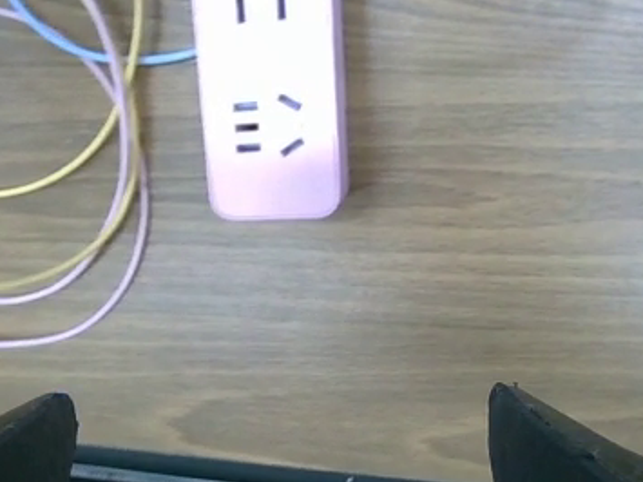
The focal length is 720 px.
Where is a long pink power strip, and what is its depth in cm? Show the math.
Pixel: (267, 13)
Opposite edges: (198, 53), (341, 47)
Apparent size = √((341 − 198)² + (53 − 47)²) = 143 px
Real size ≈ 4.5 cm
Distance = focal length × real size ÷ apparent size = 720 × 4.5 ÷ 143 = 22.7 cm
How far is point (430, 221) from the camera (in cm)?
25.2
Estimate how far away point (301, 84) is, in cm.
21.9
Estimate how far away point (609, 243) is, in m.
0.240
